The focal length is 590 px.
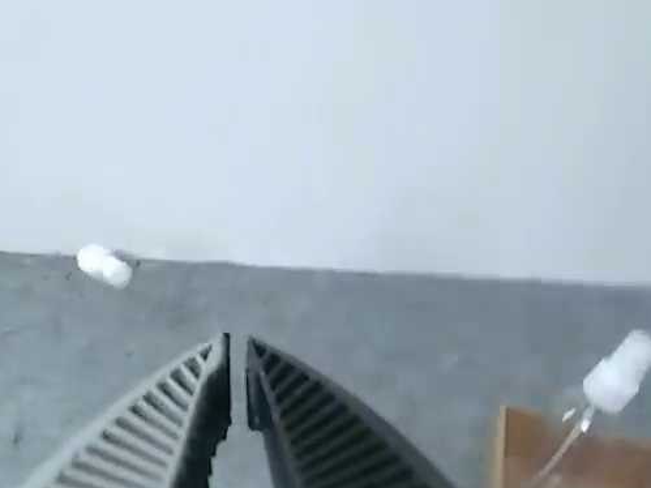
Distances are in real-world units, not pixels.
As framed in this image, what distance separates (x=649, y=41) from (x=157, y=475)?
1.517ft

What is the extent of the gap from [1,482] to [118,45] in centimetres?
32.4

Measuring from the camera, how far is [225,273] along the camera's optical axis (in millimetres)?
530

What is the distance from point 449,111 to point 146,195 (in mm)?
282

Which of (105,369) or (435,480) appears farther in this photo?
(105,369)

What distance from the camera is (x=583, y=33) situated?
430mm

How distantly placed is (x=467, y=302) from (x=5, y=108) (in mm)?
430

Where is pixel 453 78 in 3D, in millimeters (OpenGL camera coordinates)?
(97, 125, -458)

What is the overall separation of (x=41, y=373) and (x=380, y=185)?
1.032ft

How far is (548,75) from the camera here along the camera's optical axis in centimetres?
45.1

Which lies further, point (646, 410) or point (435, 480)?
point (646, 410)

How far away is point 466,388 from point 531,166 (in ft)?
0.64

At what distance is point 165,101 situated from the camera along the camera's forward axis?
0.48 m

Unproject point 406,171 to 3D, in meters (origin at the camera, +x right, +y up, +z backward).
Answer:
(0.069, 0.062, -0.510)

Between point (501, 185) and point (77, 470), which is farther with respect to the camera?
point (501, 185)

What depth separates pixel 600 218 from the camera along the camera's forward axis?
524 mm

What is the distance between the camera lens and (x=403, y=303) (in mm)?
494

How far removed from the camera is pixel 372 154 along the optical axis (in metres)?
0.50

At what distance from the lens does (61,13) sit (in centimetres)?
44.1

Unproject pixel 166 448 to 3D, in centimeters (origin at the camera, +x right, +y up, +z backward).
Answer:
(-2.5, -3.2, -9.0)

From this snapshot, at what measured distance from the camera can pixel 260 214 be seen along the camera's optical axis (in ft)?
1.80
